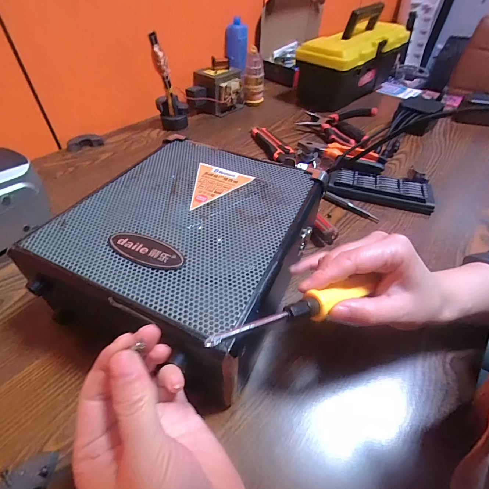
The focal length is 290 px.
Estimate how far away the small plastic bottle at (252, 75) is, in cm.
71.0
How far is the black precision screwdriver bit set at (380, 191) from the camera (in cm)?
46.2
